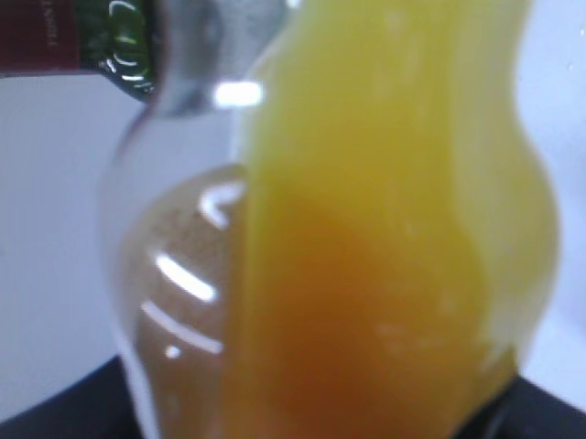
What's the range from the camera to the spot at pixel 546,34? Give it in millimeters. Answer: Around 153 millimeters.
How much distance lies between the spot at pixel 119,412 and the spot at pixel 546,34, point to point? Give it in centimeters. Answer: Around 16.5 centimeters.
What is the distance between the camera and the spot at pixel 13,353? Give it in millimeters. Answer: Around 350 millimeters.
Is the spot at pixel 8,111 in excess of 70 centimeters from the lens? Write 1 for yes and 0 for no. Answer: 0
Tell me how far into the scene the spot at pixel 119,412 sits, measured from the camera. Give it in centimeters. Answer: Around 6.7 centimeters.
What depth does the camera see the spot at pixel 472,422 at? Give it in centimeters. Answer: Around 7.0 centimeters.
